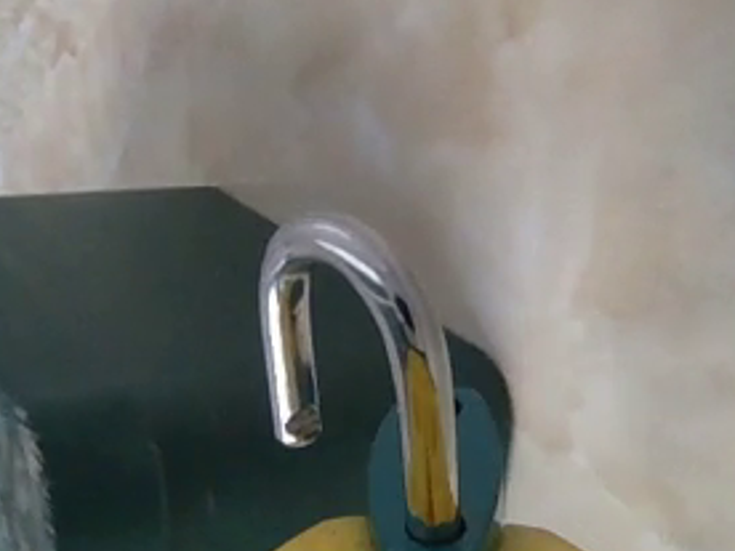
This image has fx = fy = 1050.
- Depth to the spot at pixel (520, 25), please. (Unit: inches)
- ~6.3 inches.
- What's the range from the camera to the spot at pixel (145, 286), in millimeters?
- ~186 millimeters.
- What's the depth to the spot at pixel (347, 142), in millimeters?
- ~204 millimeters.
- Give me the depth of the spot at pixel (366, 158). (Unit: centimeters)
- ~19.9 centimeters.
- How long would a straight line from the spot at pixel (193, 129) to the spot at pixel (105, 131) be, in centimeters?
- ~6.4 centimeters.
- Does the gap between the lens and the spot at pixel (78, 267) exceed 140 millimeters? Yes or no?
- Yes.
